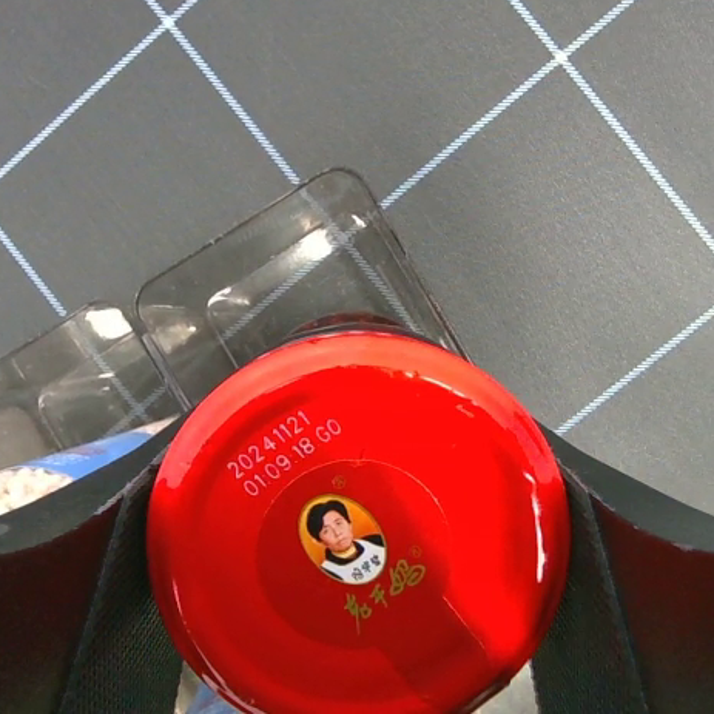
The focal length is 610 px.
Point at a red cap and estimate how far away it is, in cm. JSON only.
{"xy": [360, 537], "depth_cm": 8.8}
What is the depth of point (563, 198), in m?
0.223
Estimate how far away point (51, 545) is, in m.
0.070
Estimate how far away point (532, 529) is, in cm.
9.0
